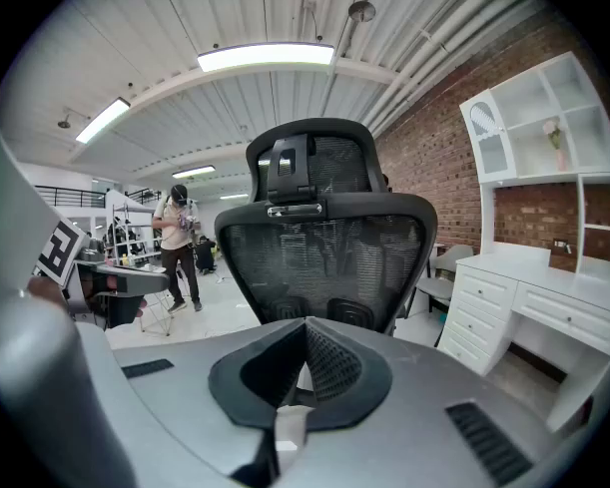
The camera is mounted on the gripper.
nearer to lens (pixel <259, 116> / pixel <440, 309>) = pixel <440, 309>
pixel <216, 310> depth (from camera) = 1.89 metres
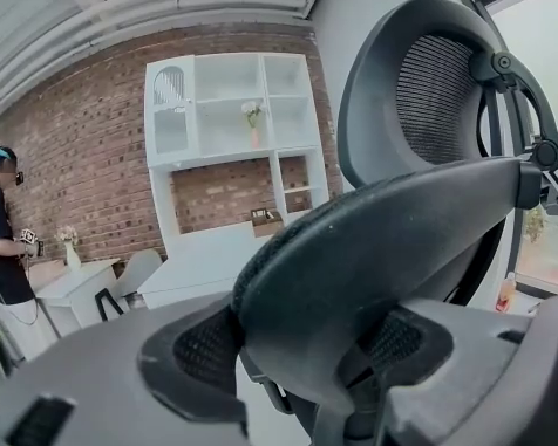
nearer to lens (pixel <201, 137> / pixel <217, 130>) = pixel <201, 137>
pixel <208, 205> depth (from camera) = 1.24 metres
